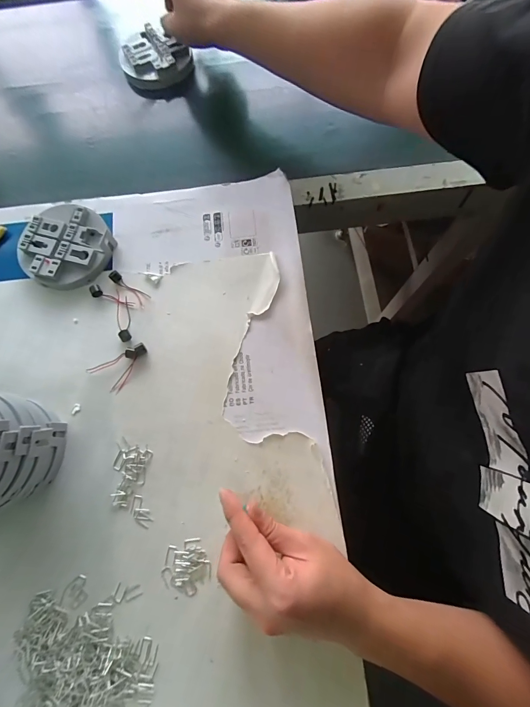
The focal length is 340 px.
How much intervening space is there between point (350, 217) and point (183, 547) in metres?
0.428

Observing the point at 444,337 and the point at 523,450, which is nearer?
the point at 523,450

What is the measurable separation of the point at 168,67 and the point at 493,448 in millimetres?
605

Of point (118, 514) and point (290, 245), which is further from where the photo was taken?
point (290, 245)

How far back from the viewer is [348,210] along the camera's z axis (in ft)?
1.426

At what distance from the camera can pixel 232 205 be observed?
1.371ft

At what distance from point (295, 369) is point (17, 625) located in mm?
346

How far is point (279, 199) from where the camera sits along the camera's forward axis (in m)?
0.412

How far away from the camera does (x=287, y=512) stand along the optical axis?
0.328 m

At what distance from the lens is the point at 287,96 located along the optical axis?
0.459m

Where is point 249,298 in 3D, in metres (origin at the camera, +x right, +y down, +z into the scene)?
(-0.018, -0.062, 0.387)

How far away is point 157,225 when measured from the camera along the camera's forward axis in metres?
0.413

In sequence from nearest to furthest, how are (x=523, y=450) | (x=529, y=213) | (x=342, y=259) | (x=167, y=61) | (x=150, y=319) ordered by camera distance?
(x=529, y=213) < (x=523, y=450) < (x=150, y=319) < (x=167, y=61) < (x=342, y=259)

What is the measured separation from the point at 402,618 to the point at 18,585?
1.118 feet

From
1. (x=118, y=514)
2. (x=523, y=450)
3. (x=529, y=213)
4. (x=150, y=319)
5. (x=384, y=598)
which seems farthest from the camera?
(x=150, y=319)

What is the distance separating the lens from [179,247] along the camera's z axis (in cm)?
40.7

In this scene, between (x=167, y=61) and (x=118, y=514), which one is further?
(x=167, y=61)

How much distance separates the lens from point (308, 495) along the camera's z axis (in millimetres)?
329

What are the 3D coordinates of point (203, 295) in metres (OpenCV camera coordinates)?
(-0.070, -0.067, 0.391)

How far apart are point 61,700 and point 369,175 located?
0.610 meters

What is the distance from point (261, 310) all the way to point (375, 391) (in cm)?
17.3

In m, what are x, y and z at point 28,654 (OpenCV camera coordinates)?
(-0.204, 0.260, 0.293)

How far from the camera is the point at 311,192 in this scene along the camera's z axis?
42.4 centimetres
